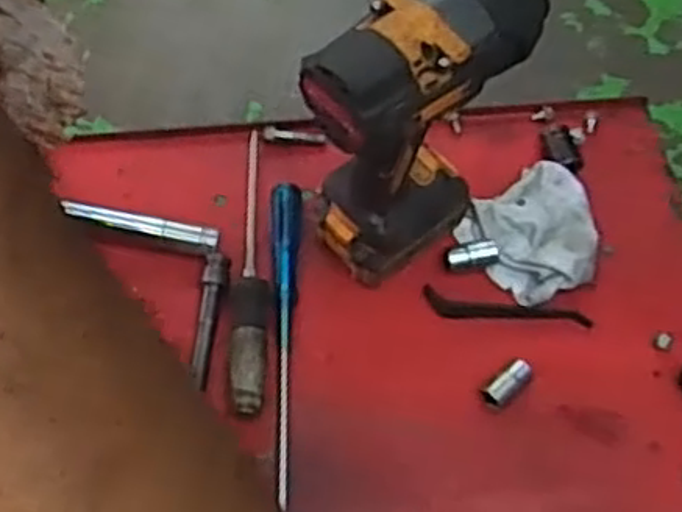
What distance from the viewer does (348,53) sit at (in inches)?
22.11

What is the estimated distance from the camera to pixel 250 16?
108.6cm

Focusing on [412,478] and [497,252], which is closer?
[412,478]

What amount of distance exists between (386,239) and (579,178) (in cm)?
19.7

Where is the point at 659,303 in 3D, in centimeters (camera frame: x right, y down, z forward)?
(23.9, 3.4, 78.6)

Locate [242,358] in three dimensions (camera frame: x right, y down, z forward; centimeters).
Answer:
(-7.5, 7.6, 71.4)

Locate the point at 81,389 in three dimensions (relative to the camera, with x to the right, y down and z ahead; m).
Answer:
(-0.055, 0.028, 0.197)

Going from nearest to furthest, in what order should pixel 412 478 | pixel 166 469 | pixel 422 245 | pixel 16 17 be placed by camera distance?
pixel 166 469 < pixel 16 17 < pixel 412 478 < pixel 422 245

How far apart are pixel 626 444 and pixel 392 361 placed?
0.562ft

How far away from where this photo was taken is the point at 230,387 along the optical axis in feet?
2.36

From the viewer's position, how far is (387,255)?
2.454ft

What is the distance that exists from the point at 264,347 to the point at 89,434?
0.54 metres

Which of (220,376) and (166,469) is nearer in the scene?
(166,469)

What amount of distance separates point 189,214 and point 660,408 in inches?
15.10

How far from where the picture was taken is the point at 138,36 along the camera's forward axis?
108.2 cm

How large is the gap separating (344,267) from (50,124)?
477mm

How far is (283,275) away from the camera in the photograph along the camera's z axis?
0.76 metres

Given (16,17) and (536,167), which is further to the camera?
(536,167)

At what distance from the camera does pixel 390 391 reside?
732mm

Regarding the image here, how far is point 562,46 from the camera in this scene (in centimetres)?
111.2

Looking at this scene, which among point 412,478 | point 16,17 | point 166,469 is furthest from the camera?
point 412,478

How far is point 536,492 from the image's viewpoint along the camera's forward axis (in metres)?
0.71

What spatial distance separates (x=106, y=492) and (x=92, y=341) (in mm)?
31
